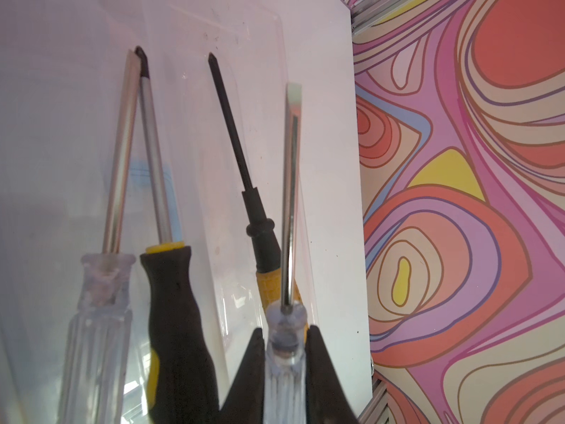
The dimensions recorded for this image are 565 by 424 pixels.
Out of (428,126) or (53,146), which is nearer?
(53,146)

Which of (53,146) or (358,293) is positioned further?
(358,293)

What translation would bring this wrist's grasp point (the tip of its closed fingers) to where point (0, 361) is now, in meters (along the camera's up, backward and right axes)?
(-0.032, -0.044, -0.164)

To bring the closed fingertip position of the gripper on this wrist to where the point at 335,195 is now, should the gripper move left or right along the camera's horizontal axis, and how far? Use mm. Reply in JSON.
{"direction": "right", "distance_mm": 91}

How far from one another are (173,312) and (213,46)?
0.25 metres

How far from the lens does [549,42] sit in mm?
328

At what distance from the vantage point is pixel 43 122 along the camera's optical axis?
15.3 cm

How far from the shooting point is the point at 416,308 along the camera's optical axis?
0.47 meters

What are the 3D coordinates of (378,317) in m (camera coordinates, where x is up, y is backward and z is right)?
(-0.215, -0.523, 0.209)

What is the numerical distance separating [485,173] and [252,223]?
0.43 meters

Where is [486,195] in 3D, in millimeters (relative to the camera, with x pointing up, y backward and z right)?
(24, -383, 327)

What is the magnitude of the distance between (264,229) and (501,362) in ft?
1.59

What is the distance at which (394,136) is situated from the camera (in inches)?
18.88

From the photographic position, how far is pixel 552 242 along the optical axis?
33.5 cm

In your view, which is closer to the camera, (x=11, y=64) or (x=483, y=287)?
(x=11, y=64)

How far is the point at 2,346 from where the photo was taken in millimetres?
139

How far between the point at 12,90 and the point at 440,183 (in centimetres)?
53.3

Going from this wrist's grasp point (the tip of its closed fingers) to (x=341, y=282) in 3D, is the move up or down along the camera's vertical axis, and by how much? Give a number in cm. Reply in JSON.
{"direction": "down", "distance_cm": 6.1}

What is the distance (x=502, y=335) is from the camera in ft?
1.24

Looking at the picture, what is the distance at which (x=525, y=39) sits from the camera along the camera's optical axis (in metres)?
0.34

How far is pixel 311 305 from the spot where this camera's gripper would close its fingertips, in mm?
265

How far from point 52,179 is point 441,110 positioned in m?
0.53

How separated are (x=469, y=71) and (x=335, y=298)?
414 millimetres

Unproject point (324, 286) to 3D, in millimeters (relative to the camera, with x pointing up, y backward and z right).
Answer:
(-108, -370, 65)

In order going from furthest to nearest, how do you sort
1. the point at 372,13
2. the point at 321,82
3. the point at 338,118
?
the point at 372,13, the point at 338,118, the point at 321,82

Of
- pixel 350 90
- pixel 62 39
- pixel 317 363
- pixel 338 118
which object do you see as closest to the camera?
pixel 317 363

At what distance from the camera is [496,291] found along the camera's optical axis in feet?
1.25
